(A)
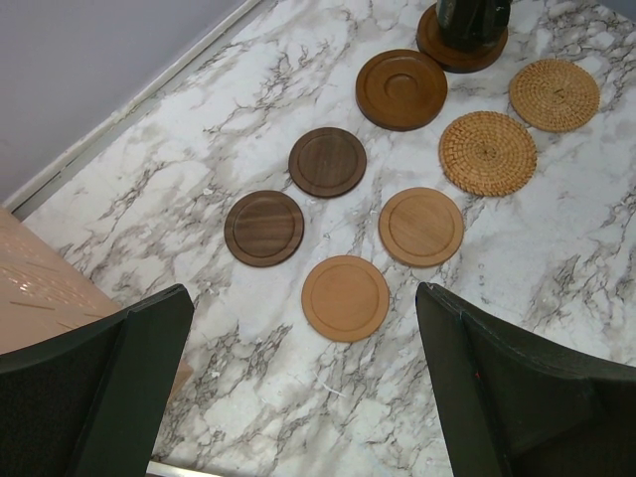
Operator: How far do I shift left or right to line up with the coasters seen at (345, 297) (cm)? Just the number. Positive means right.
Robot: 3.3
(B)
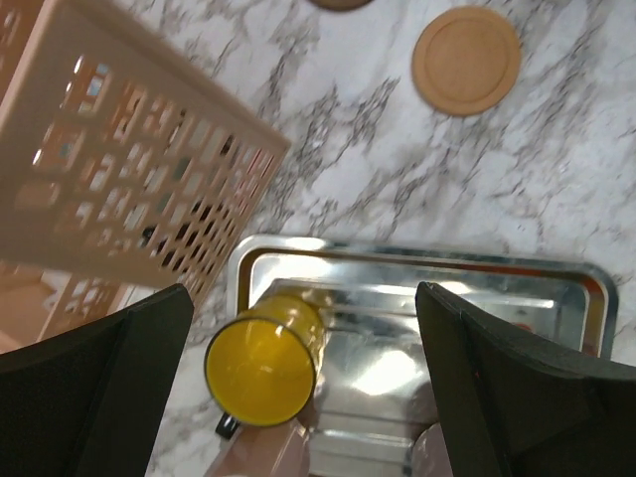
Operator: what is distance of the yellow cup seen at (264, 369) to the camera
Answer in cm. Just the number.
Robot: 31.2
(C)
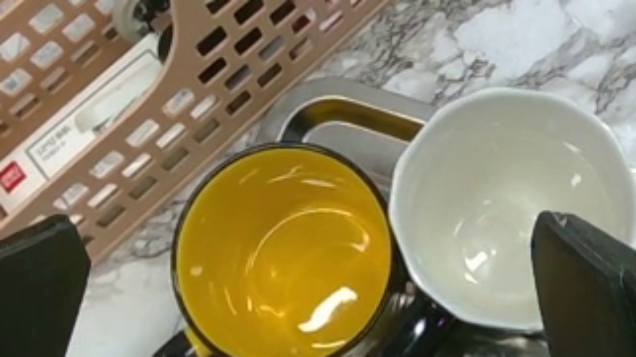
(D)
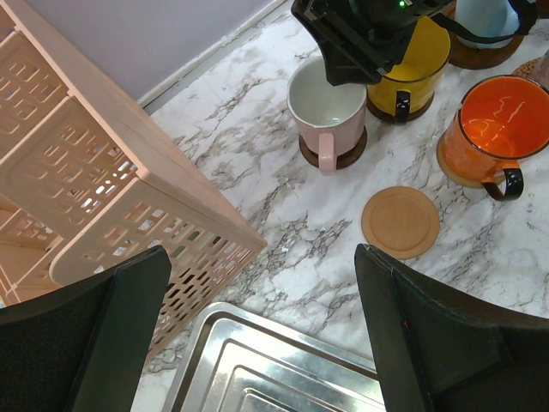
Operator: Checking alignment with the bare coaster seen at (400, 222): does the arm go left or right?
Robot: right
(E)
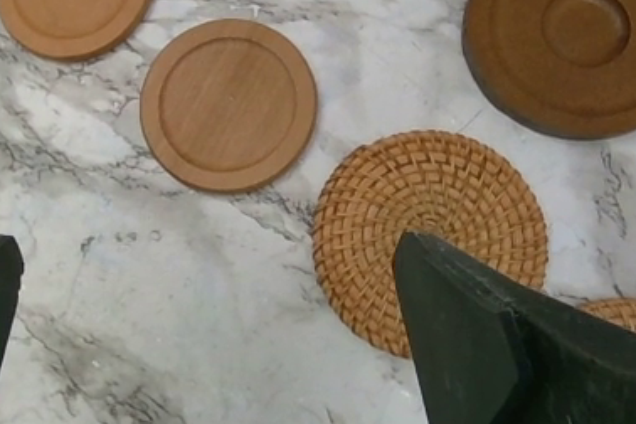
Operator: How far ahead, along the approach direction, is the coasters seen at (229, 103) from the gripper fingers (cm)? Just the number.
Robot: 15.5
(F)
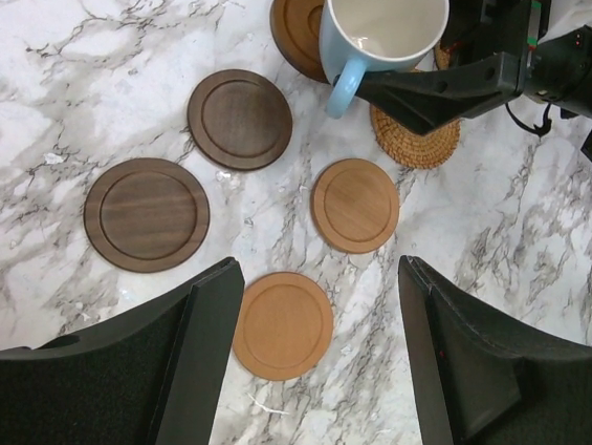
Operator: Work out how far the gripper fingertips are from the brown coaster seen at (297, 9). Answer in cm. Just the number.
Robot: 31.4
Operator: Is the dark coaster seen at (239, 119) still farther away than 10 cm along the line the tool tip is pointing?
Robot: Yes
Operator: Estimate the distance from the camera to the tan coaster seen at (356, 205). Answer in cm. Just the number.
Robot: 38.8
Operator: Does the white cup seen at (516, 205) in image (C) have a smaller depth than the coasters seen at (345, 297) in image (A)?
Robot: Yes
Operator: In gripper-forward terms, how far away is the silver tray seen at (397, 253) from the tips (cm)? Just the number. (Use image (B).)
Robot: 14.0
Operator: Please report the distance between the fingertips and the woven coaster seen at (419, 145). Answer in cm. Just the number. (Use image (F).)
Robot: 30.2
